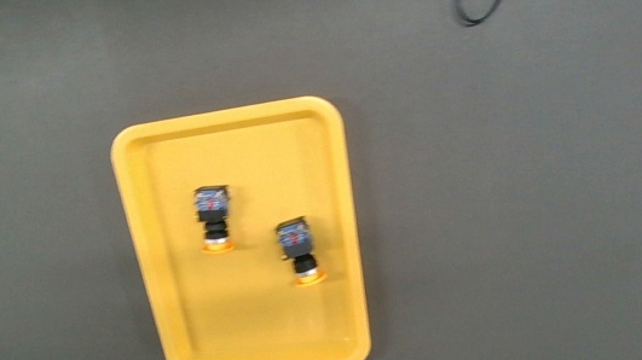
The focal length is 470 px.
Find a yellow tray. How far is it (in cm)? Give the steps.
Position in the image: (235, 317)
Edges: (137, 259), (355, 228)
Size in the image = sqrt((355 - 137)**2 + (259 - 228)**2) = 220 px
True size ~ 26.7 cm
Distance from the camera = focal length * true size / size in the image = 470 * 26.7 / 220 = 57.0 cm
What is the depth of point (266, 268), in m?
0.589
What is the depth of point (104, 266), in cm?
62.0
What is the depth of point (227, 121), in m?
0.517
